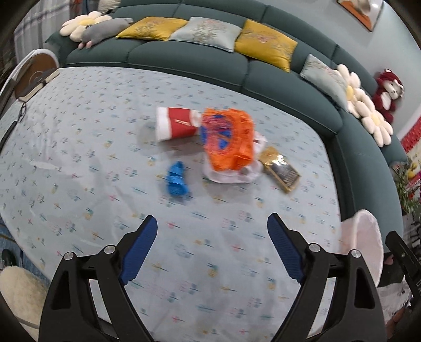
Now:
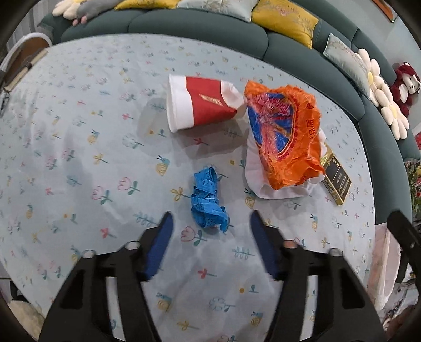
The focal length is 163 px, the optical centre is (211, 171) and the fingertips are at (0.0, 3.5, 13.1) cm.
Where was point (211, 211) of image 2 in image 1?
[176, 183]
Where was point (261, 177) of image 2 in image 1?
[210, 167]
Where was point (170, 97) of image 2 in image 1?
[157, 121]
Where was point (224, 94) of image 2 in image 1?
[192, 119]
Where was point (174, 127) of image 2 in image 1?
[158, 139]
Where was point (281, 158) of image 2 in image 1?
[221, 153]
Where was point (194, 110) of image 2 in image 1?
[172, 129]
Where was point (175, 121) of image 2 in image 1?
[159, 135]
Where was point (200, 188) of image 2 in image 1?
[171, 171]
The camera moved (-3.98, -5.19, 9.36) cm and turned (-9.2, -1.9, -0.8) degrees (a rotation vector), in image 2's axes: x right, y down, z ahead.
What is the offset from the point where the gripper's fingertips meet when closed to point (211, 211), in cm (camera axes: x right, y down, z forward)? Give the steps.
Match in image 1: (176, 183)
Lens distortion: small
With the camera's turn undone = (176, 183) rotated by (9.2, 1.9, 0.8) degrees = (182, 156)
Parallax in y = 156 - 211 = -55 px
Pixels from centre = 156 - 171 = -15 px
Depth = (focal length · move down - pixels from centre · move ahead) / parallax = (163 · (-5.19) - (-15) · 9.36) / (-55) = (-845.97 - (-140.4)) / (-55) = -705.57 / (-55) = 12.8 cm
Right of the camera ≈ 0.0 cm
Down from the camera ≈ 3.3 cm
Offset = (right, down, depth) - fingertips = (0.0, 3.3, 12.8) - (0.0, 3.5, 13.1) = (0.0, -0.2, -0.3) cm
Would closing now pinch that exact spot? yes
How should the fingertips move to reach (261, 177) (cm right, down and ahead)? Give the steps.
Match in image 1: (210, 167)
Lens distortion: small
With the camera's turn undone = (210, 167) rotated by (9.2, 1.9, 0.8) degrees = (216, 140)
Parallax in x = 216 - 261 = -45 px
Pixels from centre = 216 - 211 = 5 px
Depth = (focal length · move right - pixels from centre · move ahead) / parallax = (163 · (-3.98) - 5 · 9.36) / (-45) = (-648.74 - 46.8) / (-45) = -695.54 / (-45) = 15.5 cm
Right of the camera ≈ 5.0 cm
Down from the camera ≈ 0.7 cm
Offset = (right, down, depth) - fingertips = (5.0, 0.7, 15.5) - (0.0, 3.5, 13.1) = (5.0, -2.8, 2.4) cm
Would closing now pinch that exact spot? no
